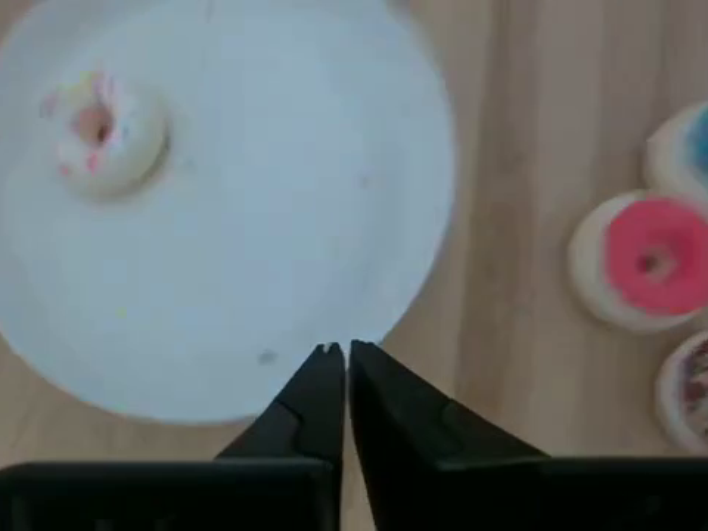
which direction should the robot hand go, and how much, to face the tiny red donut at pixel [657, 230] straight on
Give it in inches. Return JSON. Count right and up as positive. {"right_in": 4.5, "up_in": 0.5}
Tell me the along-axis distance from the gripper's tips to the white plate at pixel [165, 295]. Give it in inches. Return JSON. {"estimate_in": 3.1}
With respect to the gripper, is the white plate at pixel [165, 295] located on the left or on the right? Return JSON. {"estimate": "left"}
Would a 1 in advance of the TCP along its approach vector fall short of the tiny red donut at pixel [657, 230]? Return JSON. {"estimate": true}
